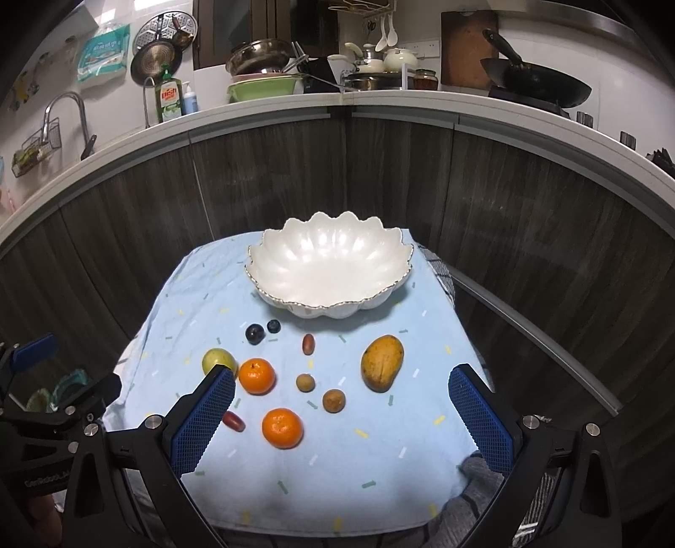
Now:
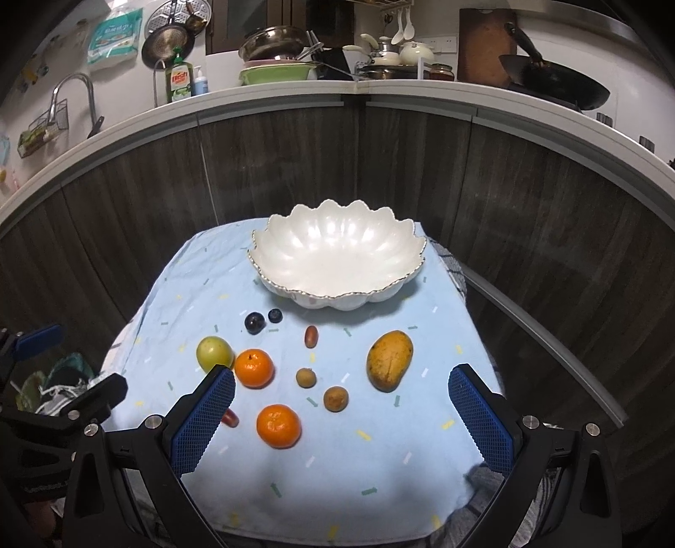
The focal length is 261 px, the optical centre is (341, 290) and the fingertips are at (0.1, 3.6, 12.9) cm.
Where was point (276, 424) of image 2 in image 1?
[280, 426]
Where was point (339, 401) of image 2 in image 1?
[337, 403]
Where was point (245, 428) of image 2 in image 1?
[251, 432]
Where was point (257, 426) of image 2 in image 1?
[263, 429]
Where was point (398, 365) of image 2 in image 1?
[389, 367]
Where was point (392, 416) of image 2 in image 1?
[387, 414]
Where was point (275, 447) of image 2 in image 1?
[280, 447]
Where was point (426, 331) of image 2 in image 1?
[416, 334]
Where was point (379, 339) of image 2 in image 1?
[371, 343]
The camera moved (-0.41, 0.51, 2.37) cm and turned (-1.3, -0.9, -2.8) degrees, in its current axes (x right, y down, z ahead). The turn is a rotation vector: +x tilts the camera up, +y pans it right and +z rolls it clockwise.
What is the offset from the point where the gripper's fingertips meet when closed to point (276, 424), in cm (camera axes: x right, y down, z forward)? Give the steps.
Match in image 1: (280, 426)
Lens distortion: too large to triangulate
Depth by eye ≈ 21.8 cm
Right of the camera ≈ -6.1 cm
Down from the camera ≈ 12.8 cm
Offset = (right, down, depth) − fingertips = (-6.1, 12.8, 21.8) − (0.1, 3.6, 12.9) = (-6.2, 9.2, 8.9) cm
Between the fingers? no
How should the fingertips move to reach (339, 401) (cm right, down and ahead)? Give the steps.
Match in image 1: (337, 403)
Lens distortion: small
Without the rotation = (337, 403) rotated by (1.3, 0.9, 2.8) degrees = (336, 396)
Parallax in y = 396 − 401 = -5 px, too small to triangulate
Depth by eye ≈ 25.4 cm
Right of the camera ≈ -0.2 cm
Down from the camera ≈ 11.6 cm
Offset = (right, down, depth) − fingertips = (-0.2, 11.6, 25.4) − (0.1, 3.6, 12.9) = (-0.3, 8.0, 12.5) cm
Between the fingers? no
